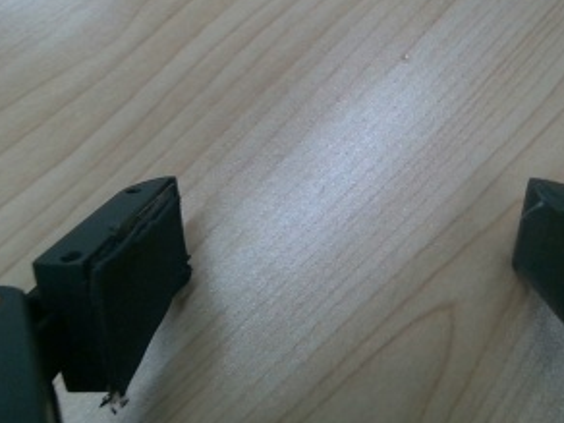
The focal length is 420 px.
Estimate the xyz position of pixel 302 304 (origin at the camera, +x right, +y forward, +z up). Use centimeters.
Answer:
(0.5, 10.0, -2.2)

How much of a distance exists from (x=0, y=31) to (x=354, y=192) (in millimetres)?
119

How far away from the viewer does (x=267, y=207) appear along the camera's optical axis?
0.357ft

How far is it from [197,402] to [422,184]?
75 millimetres

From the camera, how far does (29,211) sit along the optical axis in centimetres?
11.4

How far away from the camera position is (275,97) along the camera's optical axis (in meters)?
0.121

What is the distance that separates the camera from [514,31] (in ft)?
0.405

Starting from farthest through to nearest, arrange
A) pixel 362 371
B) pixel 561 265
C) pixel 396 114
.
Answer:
1. pixel 396 114
2. pixel 362 371
3. pixel 561 265

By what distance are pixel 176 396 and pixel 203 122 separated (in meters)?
0.070

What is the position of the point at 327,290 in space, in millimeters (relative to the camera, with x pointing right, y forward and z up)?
(11, 100, -19)

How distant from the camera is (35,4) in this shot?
140mm

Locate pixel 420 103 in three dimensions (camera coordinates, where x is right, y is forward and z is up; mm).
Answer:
(40, 116, 31)

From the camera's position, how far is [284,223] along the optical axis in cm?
10.7

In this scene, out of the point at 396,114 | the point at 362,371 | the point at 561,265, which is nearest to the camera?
the point at 561,265

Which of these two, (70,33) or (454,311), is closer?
(454,311)

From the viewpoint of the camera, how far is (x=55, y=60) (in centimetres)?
13.1

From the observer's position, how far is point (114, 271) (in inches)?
2.70

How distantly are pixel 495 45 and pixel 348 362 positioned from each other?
0.337 ft

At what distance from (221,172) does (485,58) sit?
0.281 feet

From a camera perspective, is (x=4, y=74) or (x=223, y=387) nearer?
(x=223, y=387)

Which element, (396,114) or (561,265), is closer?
(561,265)

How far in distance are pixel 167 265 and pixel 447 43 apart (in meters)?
0.103

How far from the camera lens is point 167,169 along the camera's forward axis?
115 millimetres
